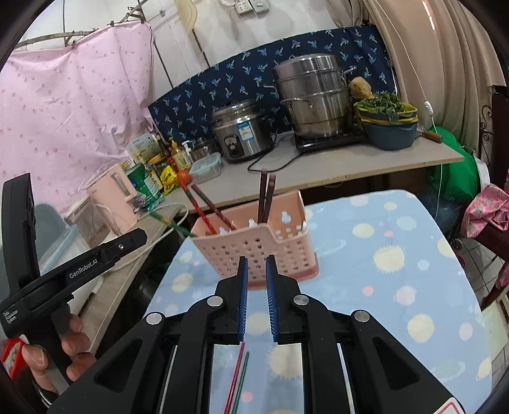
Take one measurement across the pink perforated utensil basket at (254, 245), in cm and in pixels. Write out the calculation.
Physical size ≈ 15.5 cm
Opposite edges: (242, 204), (264, 287)
Size in the image = √((264 - 242)² + (287 - 204)²) = 86 px
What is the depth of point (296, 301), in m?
0.08
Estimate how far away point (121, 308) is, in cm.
55.3
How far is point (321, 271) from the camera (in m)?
0.33
